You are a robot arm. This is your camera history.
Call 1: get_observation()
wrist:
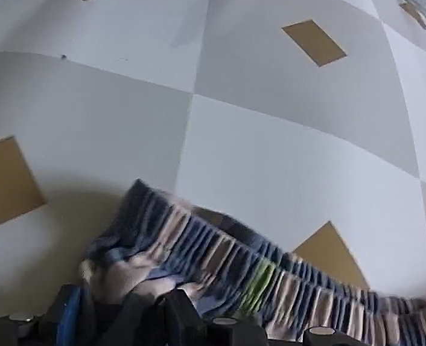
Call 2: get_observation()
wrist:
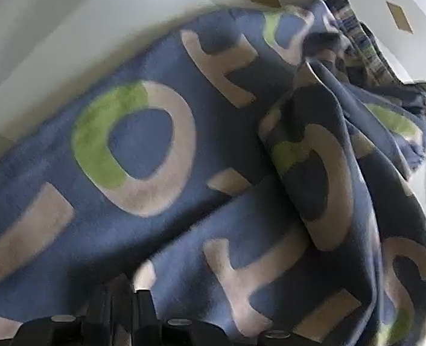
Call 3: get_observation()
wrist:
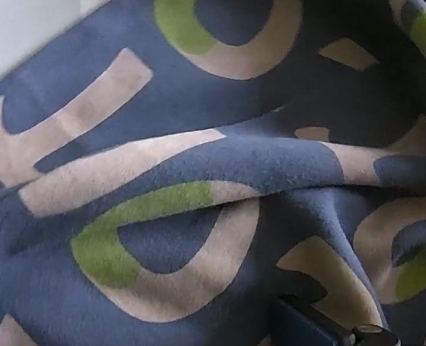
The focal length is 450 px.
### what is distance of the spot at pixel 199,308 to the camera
0.151 m

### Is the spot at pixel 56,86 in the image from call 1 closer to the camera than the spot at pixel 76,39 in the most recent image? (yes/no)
no

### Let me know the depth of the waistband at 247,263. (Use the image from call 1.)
0.179 m

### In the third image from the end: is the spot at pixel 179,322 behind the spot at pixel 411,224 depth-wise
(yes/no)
no

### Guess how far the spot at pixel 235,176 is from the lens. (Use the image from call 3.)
0.159 m

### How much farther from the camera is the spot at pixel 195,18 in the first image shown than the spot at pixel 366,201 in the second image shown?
0.055 m

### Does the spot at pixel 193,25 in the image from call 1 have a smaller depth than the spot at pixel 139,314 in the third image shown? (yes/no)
no

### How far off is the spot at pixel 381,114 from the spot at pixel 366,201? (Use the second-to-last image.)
0.112 m

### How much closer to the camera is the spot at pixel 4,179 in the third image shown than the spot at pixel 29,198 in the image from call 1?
0.038 m

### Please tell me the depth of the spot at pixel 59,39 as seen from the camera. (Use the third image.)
0.173 m

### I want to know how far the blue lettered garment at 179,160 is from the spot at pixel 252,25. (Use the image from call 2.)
0.148 m

